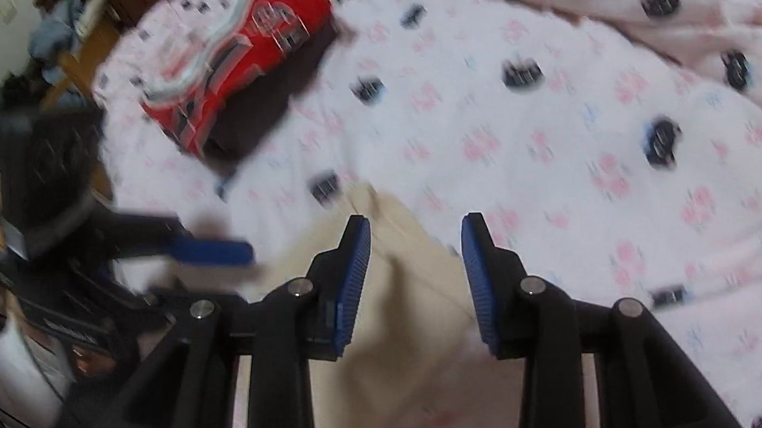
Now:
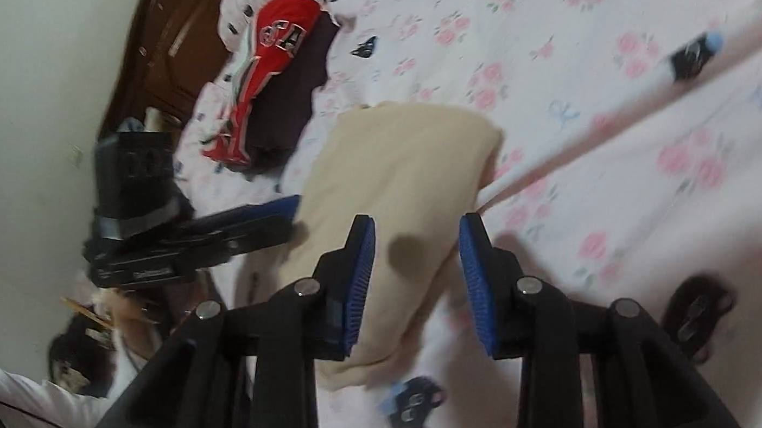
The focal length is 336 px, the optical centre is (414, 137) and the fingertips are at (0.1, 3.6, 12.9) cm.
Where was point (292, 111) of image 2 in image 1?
[262, 111]
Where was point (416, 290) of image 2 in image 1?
[395, 392]
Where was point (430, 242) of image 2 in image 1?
[417, 351]
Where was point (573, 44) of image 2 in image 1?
[585, 227]
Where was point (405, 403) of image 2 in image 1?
out of view
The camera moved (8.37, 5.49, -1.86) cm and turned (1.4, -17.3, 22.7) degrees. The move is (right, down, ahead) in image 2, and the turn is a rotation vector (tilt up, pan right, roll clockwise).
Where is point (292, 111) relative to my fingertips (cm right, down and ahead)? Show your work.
In image 1: (262, 111)
Lens distortion: small
Without the rotation = (262, 111) rotated by (-1.4, 17.3, -22.7) degrees = (373, 158)
Shift in x = 373 - 292 = 81 px
Pixels from centre = 373 - 414 = -41 px
Depth = (focal length * move right - pixels from centre * move ahead) / shift = (336 * 8.37 - (-41) * (-1.86)) / 81 = (2812.32 - 76.26) / 81 = 2736.06 / 81 = 33.8 cm
Right of the camera: about -12.9 cm
Down from the camera: about -2.8 cm
From the fingertips = (right, down, depth) - fingertips = (-12.9, -2.8, 33.8) - (0.1, 3.6, 12.9) = (-13.0, -6.4, 20.9) cm
If I closed now, would that point be between the fingertips? no
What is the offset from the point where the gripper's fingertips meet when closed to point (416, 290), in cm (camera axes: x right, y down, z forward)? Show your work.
In image 1: (395, 392)
Lens distortion: too large to triangulate
Depth by eye: about 14.0 cm
Right of the camera: about 0.1 cm
Down from the camera: about 6.9 cm
From the fingertips = (right, down, depth) - fingertips = (0.1, 6.9, 14.0) - (0.1, 3.6, 12.9) = (0.0, 3.3, 1.1) cm
If I closed now, would that point be between the fingertips? no
